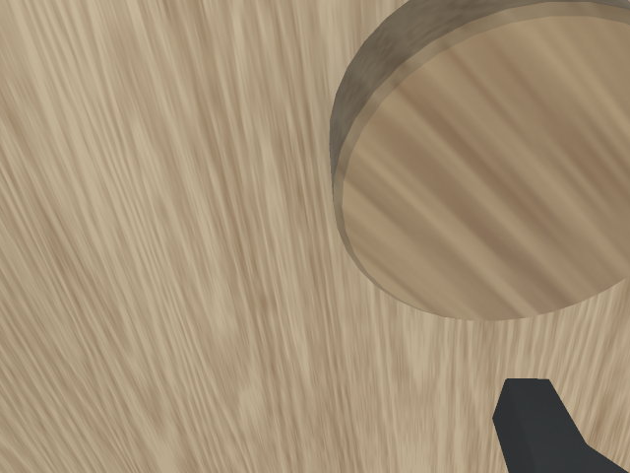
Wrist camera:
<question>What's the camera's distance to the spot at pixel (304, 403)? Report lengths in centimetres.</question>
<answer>about 15.9 centimetres</answer>
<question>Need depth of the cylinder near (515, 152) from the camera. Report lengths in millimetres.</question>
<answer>about 89 millimetres</answer>
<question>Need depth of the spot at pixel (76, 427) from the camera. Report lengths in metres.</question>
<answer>about 0.165 metres</answer>
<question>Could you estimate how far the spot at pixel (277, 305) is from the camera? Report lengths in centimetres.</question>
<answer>about 13.7 centimetres</answer>
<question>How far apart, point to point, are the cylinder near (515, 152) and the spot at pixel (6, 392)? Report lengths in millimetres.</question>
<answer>about 139 millimetres</answer>
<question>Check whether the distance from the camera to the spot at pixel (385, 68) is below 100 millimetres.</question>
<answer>yep</answer>
